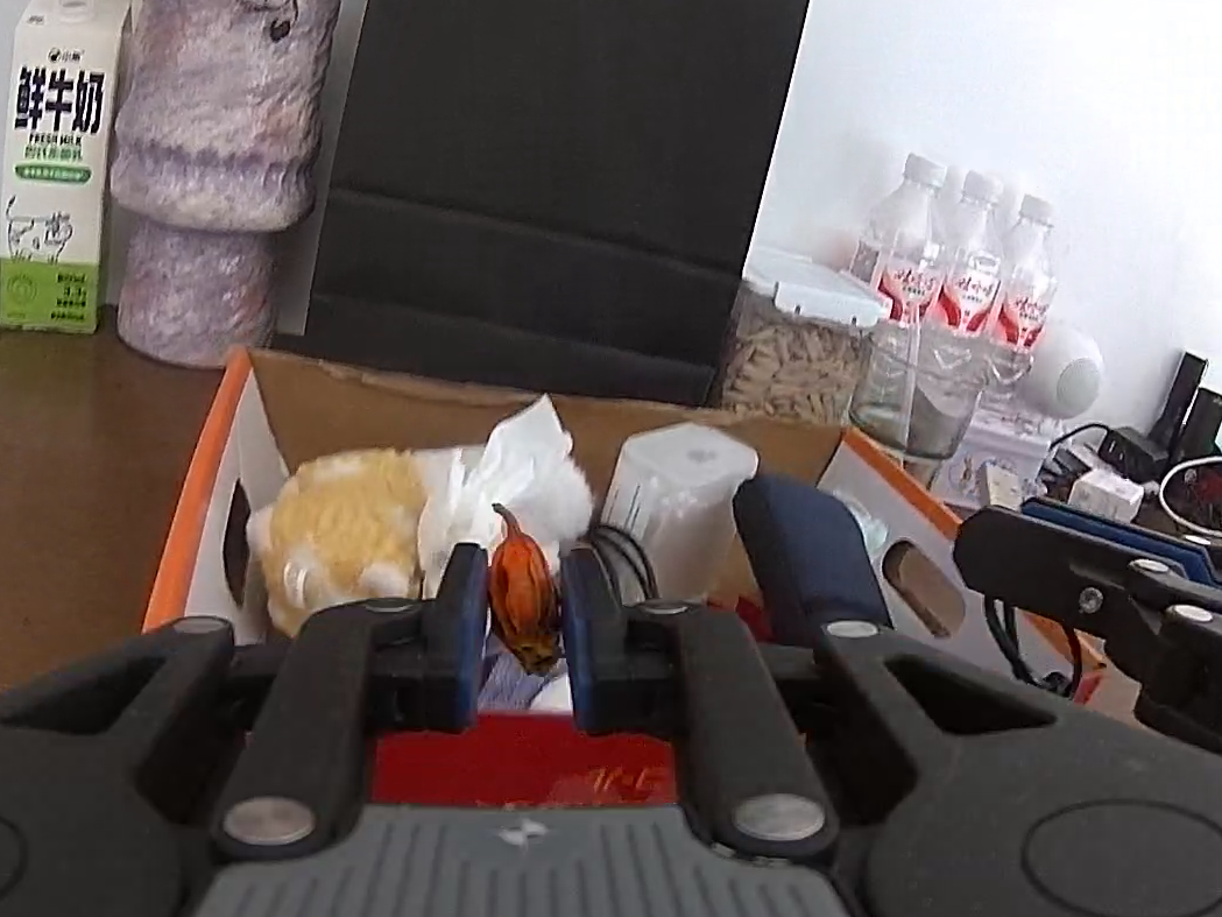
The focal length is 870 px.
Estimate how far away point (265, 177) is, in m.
0.49
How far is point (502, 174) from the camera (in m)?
0.50
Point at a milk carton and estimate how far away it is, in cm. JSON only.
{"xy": [57, 180], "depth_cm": 48.9}
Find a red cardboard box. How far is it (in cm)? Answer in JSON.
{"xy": [185, 541], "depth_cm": 23.8}
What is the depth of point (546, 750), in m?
0.21
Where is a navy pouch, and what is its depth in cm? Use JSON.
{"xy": [803, 564], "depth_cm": 30.9}
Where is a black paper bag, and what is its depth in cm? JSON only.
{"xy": [558, 133], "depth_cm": 49.6}
